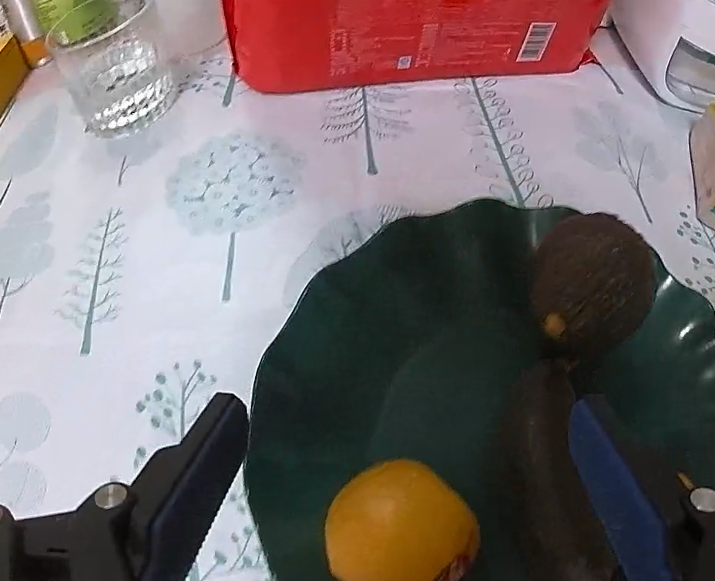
- the dark green wavy plate at (x=407, y=340) / the dark avocado at (x=595, y=278) distance: 3.6 inches.
- the blackened banana at (x=568, y=517) → the spot at (x=566, y=481) length: 0.5 inches.
- measured distance the spot at (x=27, y=47) to the sticker at (x=452, y=573): 21.4 inches.
- the blackened banana at (x=568, y=517) z distance from camera: 5.8 inches.
- straight-line distance the spot at (x=702, y=270) to the spot at (x=509, y=106): 7.0 inches.
- the dark green wavy plate at (x=407, y=340) distance to camera: 8.6 inches.
- sensor-to-spot at (x=566, y=481) distance: 6.1 inches.
- the spot at (x=463, y=173) observed depth: 11.0 inches.
